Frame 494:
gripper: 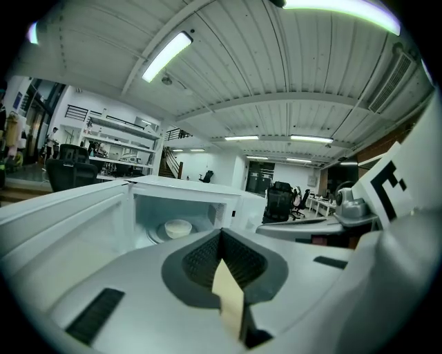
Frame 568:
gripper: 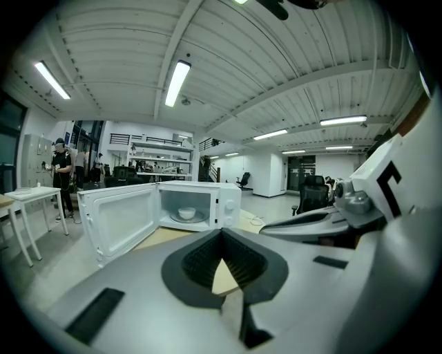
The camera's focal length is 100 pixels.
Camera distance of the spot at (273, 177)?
15.8 feet
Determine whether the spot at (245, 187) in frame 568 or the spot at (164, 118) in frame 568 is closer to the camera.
the spot at (164, 118) in frame 568
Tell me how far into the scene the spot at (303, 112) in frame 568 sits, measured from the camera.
7.2 feet
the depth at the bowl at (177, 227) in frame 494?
1.1 feet
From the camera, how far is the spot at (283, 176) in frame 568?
17.2 feet
